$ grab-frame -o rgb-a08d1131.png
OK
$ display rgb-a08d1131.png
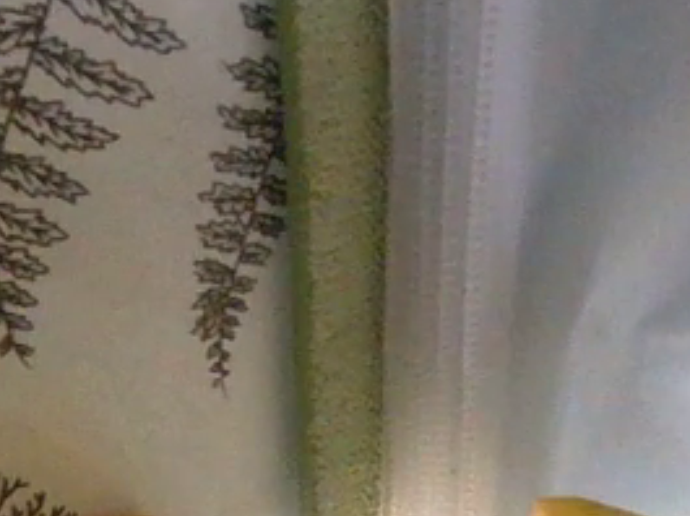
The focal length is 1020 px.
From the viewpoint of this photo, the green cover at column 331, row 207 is 88mm away.
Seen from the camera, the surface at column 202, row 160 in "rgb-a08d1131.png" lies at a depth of 81mm.
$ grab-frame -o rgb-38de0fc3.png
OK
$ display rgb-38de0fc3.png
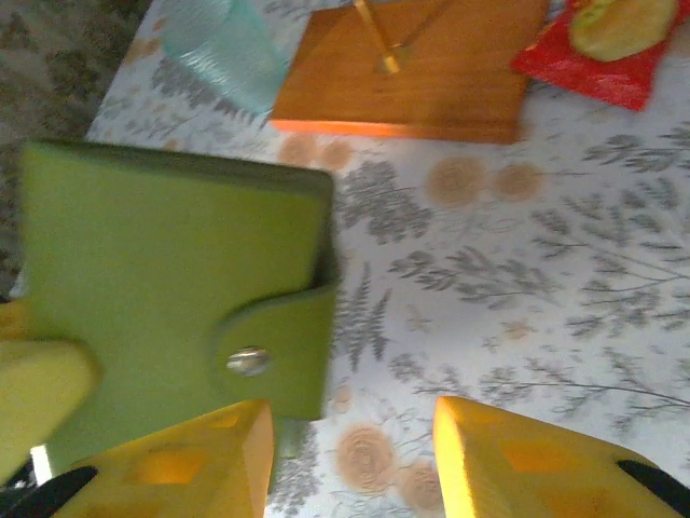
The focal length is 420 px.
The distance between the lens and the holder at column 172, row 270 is 111mm.
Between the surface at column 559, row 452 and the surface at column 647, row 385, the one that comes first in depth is the surface at column 559, row 452.
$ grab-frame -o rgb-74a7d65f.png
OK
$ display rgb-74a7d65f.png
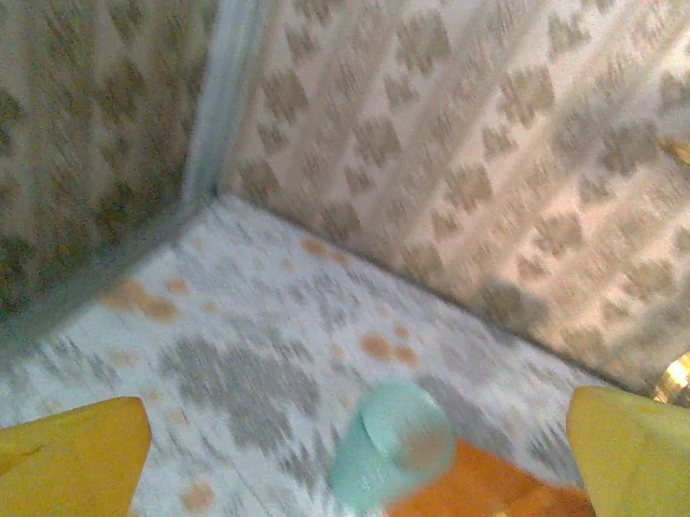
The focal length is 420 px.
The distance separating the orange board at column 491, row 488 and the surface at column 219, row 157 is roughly 545mm.
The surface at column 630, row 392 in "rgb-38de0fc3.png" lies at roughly 216mm from the camera.
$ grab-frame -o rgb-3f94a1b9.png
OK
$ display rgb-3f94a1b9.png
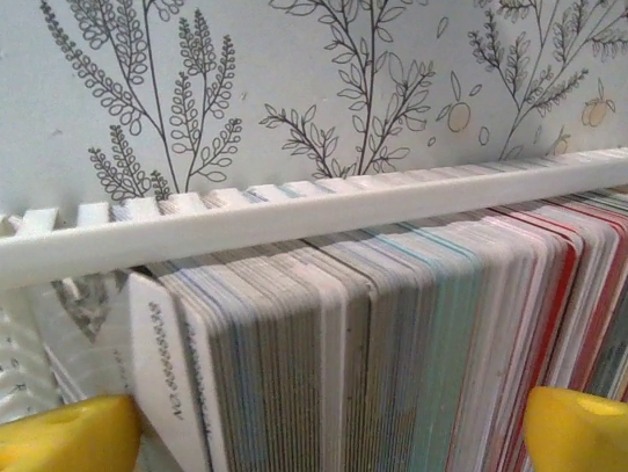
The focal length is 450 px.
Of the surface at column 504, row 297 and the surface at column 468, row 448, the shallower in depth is the surface at column 504, row 297.
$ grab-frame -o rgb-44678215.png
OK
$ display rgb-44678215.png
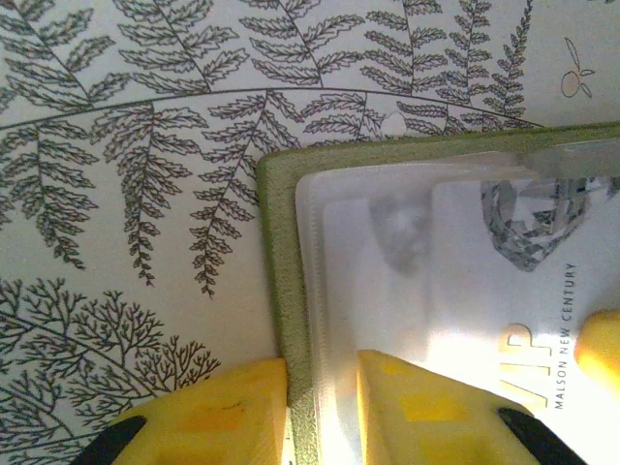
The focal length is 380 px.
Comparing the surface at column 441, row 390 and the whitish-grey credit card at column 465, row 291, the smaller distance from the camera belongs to the surface at column 441, row 390.
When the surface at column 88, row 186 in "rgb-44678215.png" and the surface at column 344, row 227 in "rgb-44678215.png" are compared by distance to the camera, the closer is the surface at column 88, row 186 in "rgb-44678215.png".
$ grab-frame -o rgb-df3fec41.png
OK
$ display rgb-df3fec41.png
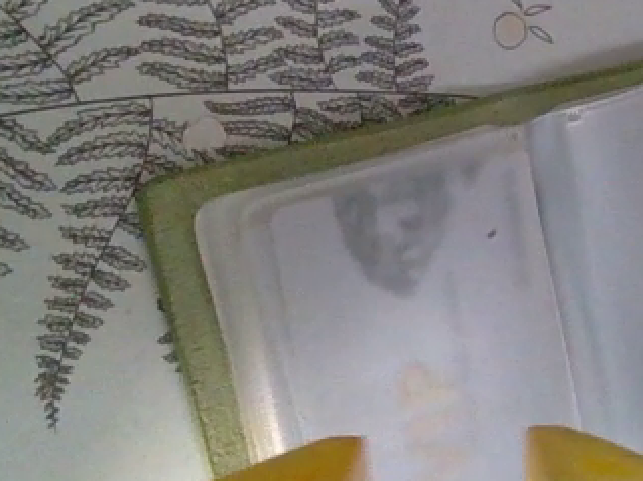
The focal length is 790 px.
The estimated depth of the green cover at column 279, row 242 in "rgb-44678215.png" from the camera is 86mm.
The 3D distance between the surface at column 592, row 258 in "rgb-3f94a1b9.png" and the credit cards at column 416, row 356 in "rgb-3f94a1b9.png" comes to 49mm.
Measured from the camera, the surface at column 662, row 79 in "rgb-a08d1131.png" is 89mm away.
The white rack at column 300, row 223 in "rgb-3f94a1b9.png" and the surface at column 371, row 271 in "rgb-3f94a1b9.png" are 16mm apart.
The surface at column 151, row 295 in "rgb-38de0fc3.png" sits 114mm from the camera.
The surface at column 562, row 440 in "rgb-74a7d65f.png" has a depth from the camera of 502mm.
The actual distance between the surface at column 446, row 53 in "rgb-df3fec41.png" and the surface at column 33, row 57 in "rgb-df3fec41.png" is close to 76mm.
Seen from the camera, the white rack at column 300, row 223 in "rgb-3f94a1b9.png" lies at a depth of 83mm.
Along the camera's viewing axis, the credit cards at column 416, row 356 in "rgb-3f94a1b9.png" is 86mm out.
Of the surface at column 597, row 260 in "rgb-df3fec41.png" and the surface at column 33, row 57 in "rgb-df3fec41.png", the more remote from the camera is the surface at column 597, row 260 in "rgb-df3fec41.png".
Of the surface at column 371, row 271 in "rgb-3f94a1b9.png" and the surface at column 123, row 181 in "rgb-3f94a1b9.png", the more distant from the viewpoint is the surface at column 123, row 181 in "rgb-3f94a1b9.png".
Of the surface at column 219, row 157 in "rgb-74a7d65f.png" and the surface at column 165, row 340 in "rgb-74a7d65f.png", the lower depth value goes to the surface at column 165, row 340 in "rgb-74a7d65f.png".
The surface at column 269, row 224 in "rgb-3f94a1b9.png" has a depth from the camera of 80mm.
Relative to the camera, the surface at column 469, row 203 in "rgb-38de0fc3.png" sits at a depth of 287mm.
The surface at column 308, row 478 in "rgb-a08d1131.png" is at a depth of 99mm.
